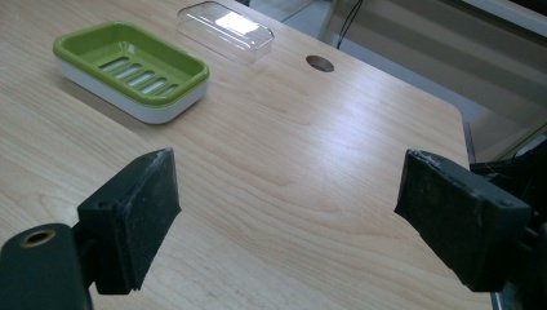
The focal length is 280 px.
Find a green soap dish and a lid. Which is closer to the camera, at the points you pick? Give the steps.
Green soap dish: at (116, 60), depth ~ 30.4 cm
Lid: at (216, 26), depth ~ 39.4 cm
Comparison: 30.4 < 39.4
Answer: green soap dish
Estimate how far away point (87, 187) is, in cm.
20.9
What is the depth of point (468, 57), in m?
1.316
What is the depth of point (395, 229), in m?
0.263
